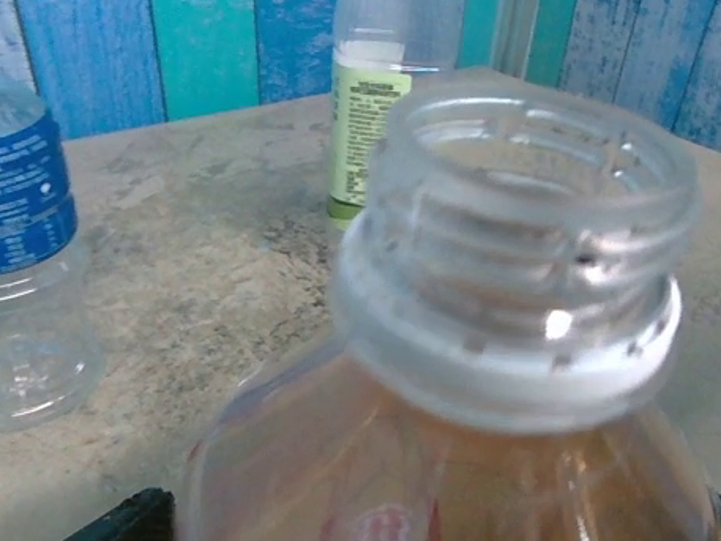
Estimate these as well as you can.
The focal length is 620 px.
Input: Estimate how far from the lens the spot at [29, 246] is. Measure in inches. Roughly is fine.
Output: The camera sees the spot at [29, 246] at a depth of 9 inches.
Input: What depth does the camera see the spot at [89, 343] at? Measure in inches. Roughly is fine.
Output: The spot at [89, 343] has a depth from the camera of 11 inches.
Input: How far off is the spot at [125, 338] from the spot at [415, 8]? Measure in inches. Roughly is fine.
Output: The segment joining the spot at [415, 8] and the spot at [125, 338] has a length of 8 inches.
Input: Say which is more distant from the camera: the spot at [125, 338] or the spot at [62, 366].
Output: For the spot at [125, 338] versus the spot at [62, 366], the deeper object is the spot at [125, 338].
